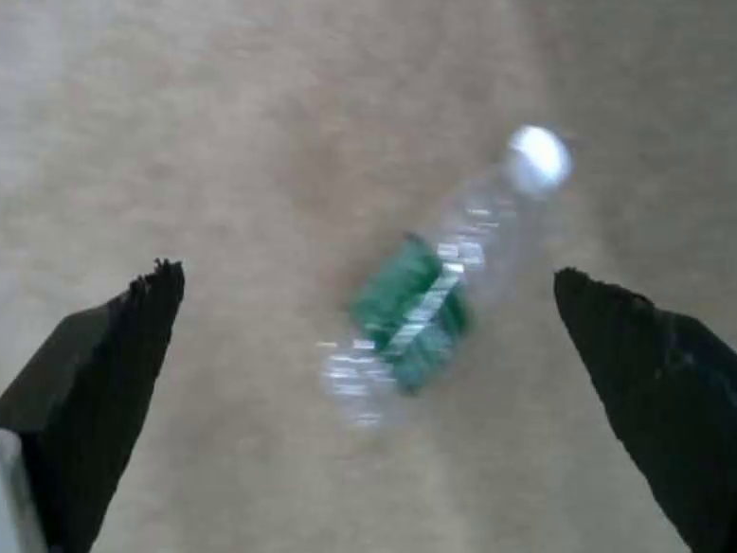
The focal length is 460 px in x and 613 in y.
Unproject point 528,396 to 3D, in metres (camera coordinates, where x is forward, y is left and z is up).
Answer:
(0.325, -0.109, -0.062)

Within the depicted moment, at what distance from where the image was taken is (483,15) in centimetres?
35.7

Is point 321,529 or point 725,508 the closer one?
point 725,508

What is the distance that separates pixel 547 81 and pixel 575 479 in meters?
0.212

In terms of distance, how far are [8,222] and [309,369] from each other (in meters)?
0.271

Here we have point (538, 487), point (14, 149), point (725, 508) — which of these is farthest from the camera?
point (14, 149)

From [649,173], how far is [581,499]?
0.176m

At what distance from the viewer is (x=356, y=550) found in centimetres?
32.0

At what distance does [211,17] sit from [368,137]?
5.97 inches

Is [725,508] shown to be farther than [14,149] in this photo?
No

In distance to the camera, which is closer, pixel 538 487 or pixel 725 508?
pixel 725 508

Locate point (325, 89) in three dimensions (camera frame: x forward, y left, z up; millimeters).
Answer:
(357, 34, 108)

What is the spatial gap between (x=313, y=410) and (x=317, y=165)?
0.452 ft

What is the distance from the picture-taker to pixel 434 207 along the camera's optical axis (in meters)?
0.342

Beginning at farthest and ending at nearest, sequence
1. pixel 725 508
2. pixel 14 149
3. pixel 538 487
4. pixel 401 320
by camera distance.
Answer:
pixel 14 149 > pixel 538 487 > pixel 401 320 > pixel 725 508

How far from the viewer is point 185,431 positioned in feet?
1.101

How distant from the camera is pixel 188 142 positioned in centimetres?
35.9

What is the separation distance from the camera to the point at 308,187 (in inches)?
13.74

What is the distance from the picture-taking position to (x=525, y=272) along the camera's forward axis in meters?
0.335

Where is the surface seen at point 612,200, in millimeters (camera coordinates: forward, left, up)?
(337, -171, 40)

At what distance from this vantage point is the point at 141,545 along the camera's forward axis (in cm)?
32.9

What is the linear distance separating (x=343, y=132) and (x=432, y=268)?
0.405 ft

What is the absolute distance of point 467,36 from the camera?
1.167 ft
